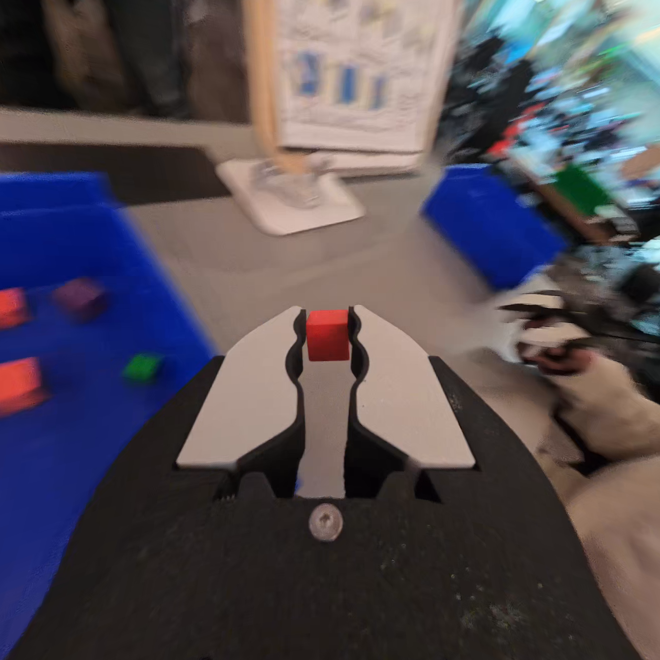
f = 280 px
Between the spot at x=556, y=140 and the spot at x=183, y=54, which is nearer the lens? Tell me briefly.
=> The spot at x=183, y=54, by the look of it.
Can you tell how far the spot at x=612, y=76 is from the camera? Tell me briefly.
=> Estimated at 14.0 feet.
Between the spot at x=594, y=282 and the spot at x=308, y=484, which is further from where the shot was taken? Tell me briefly.
=> Farther: the spot at x=594, y=282
Seen from the camera, which is farther off, the spot at x=553, y=2 or the spot at x=191, y=102? Answer in a sentence.
=> The spot at x=553, y=2 sits farther back.
Kindly provide the distance between the spot at x=553, y=2 and the spot at x=612, y=76. Tell me briefly.
=> Somewhere around 5.8 feet.
Distance, the spot at x=594, y=282 to the spot at x=308, y=484? Tell me briefly.
=> Best guess: 14.3 feet.
